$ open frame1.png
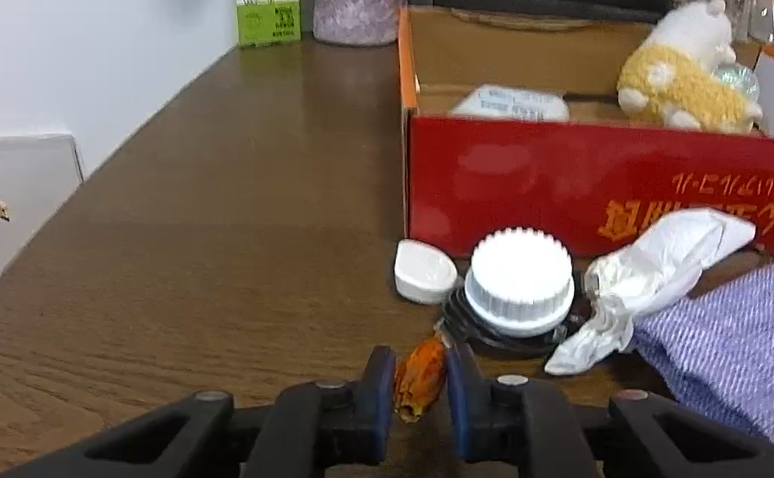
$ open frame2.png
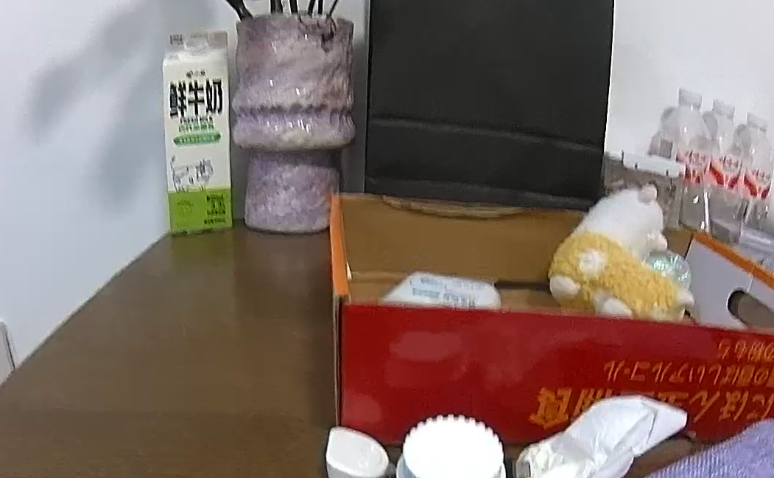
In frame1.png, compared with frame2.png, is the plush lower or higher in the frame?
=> Higher.
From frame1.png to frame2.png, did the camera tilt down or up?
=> Up.
